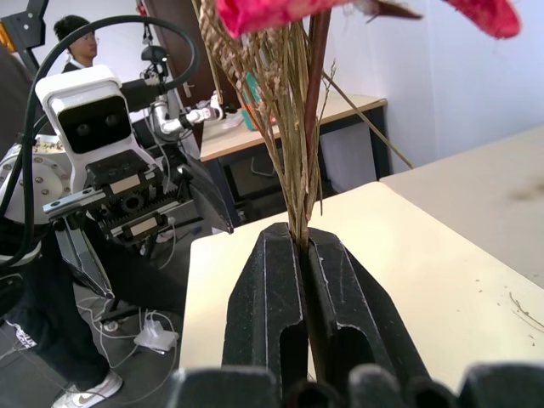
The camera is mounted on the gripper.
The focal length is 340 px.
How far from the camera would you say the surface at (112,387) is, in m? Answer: 1.144
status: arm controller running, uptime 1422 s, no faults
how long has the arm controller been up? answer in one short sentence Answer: it's been up for 1422 s.
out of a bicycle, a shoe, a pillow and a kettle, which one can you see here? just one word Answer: shoe
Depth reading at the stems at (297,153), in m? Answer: 0.081
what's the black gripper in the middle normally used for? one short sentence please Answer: it's used for grabbing and holding things.
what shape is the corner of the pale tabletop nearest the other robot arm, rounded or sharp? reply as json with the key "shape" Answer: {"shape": "rounded"}
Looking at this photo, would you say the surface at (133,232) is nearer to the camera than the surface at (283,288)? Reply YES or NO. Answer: NO
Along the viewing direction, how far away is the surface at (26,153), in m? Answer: 0.220
